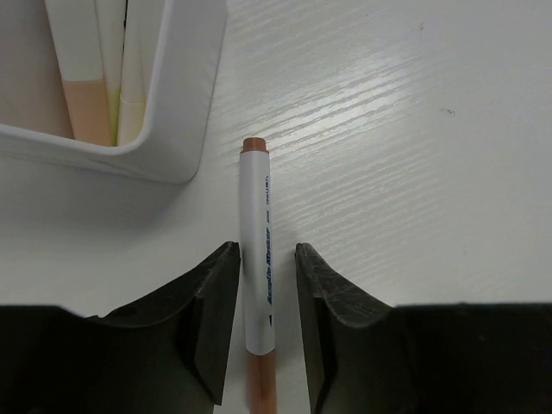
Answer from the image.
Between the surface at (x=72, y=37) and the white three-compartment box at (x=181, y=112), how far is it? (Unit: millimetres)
Around 39 mm.
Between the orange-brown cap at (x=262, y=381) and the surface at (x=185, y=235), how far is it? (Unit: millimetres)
Around 72 mm.
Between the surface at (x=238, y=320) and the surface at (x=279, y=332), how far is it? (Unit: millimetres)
Around 19 mm.
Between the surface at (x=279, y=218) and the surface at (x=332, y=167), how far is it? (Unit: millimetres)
Around 33 mm.
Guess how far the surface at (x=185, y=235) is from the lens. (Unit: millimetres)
Around 150 mm.
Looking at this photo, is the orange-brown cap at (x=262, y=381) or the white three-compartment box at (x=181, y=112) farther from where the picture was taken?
The orange-brown cap.
